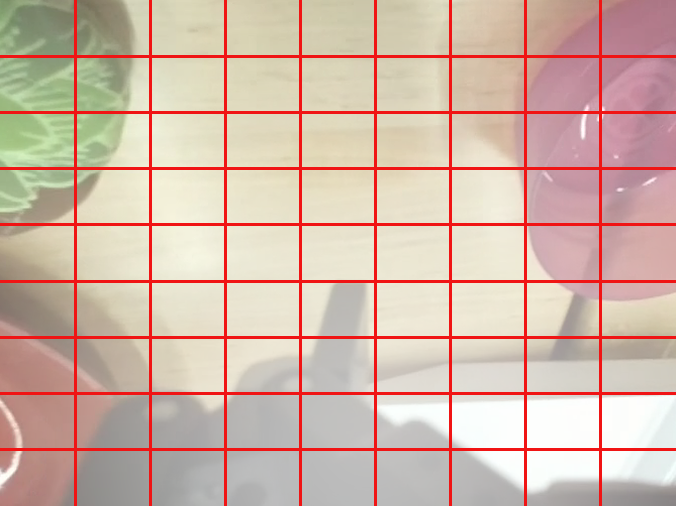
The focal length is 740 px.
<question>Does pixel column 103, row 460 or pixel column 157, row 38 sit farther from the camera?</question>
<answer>pixel column 157, row 38</answer>
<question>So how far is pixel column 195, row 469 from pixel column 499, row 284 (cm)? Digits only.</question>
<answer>24.0</answer>
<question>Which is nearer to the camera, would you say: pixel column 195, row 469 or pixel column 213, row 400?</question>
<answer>pixel column 195, row 469</answer>
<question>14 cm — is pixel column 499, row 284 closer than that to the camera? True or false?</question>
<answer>false</answer>
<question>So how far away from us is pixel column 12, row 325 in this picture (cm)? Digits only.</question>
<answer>26.0</answer>
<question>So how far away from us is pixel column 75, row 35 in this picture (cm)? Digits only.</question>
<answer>19.6</answer>
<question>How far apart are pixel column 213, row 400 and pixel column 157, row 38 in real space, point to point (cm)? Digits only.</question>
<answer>17.7</answer>
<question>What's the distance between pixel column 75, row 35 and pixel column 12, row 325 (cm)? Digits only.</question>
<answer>10.9</answer>
